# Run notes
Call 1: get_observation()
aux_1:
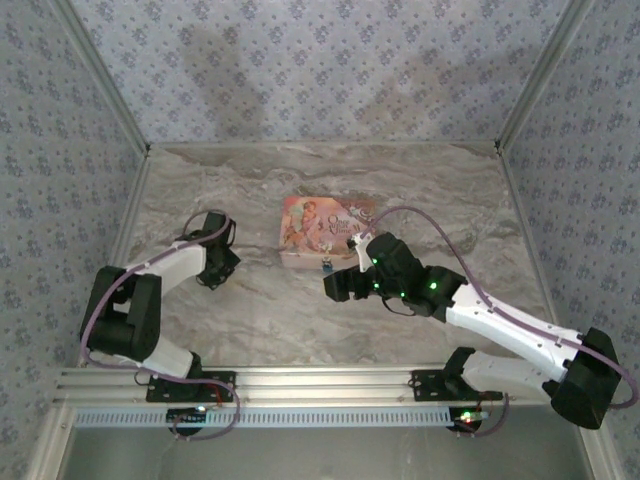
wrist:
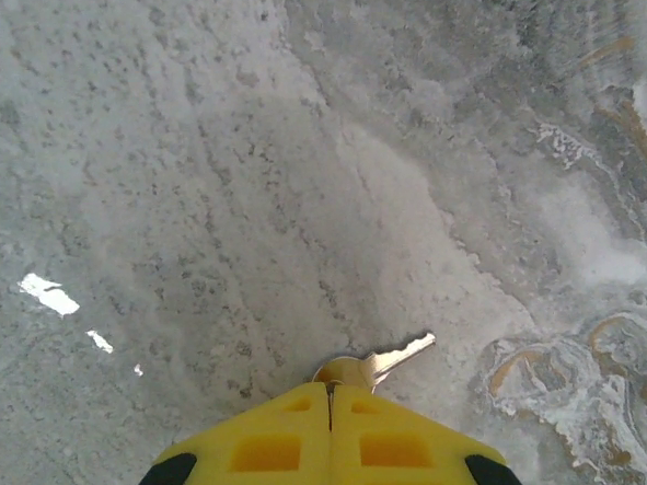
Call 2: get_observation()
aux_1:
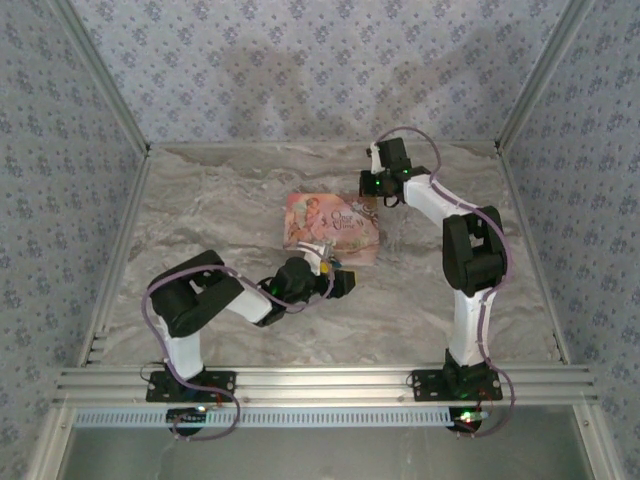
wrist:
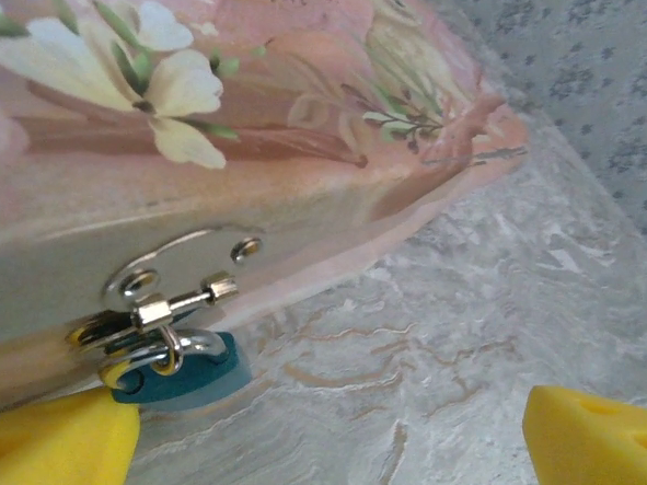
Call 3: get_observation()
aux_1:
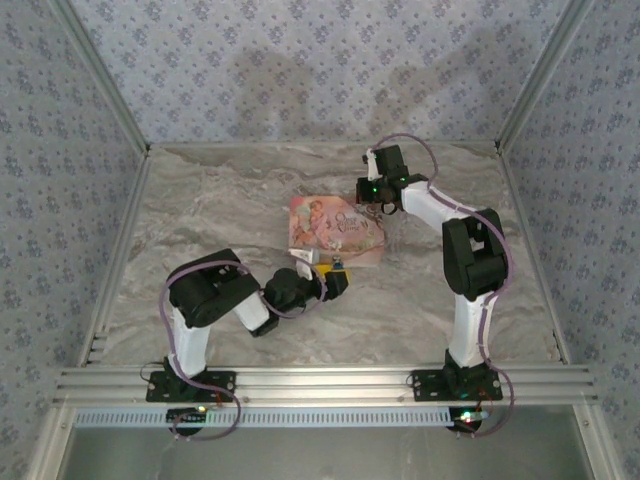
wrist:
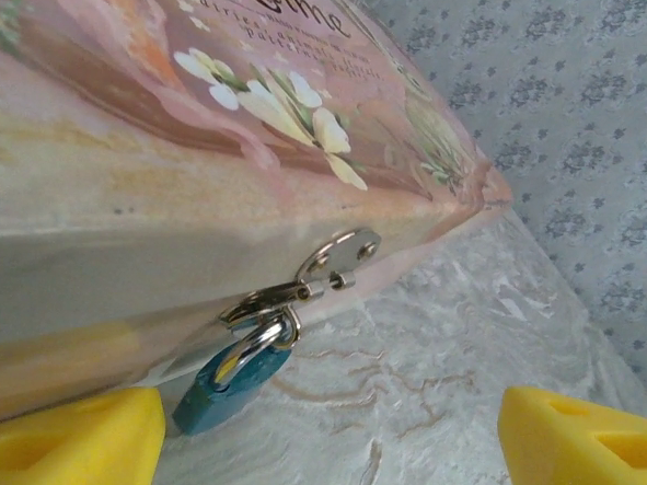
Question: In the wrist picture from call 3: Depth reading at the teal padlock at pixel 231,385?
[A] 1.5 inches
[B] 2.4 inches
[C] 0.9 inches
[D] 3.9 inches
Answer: [D]

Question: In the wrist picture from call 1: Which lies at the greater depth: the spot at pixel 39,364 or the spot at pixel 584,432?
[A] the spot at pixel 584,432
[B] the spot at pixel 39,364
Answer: [A]

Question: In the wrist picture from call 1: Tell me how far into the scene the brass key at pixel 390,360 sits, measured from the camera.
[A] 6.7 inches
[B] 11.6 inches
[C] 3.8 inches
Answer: [C]

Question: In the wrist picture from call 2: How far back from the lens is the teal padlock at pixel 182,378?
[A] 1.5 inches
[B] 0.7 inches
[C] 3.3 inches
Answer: [C]

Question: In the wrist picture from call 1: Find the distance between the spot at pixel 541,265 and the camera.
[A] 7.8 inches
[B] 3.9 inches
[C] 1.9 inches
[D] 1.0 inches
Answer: [B]

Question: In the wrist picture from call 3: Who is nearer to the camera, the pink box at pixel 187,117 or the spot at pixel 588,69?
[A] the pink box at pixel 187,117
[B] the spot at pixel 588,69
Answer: [A]

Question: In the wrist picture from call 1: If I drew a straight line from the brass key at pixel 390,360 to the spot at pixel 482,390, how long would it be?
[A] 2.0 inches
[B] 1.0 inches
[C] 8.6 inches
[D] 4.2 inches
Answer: [B]

